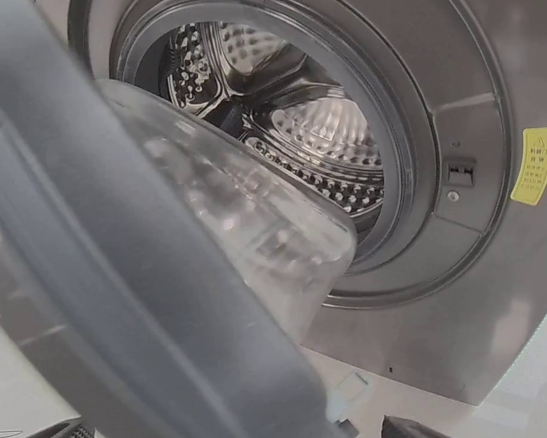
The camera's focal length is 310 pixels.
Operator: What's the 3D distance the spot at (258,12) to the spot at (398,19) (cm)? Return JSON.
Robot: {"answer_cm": 8.5}
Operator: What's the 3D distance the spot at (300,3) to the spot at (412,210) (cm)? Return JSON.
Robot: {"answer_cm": 17.0}
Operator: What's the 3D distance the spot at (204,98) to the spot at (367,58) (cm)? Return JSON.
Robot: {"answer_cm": 48.5}
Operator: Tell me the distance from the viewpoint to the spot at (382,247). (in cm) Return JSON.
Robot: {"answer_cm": 28.9}
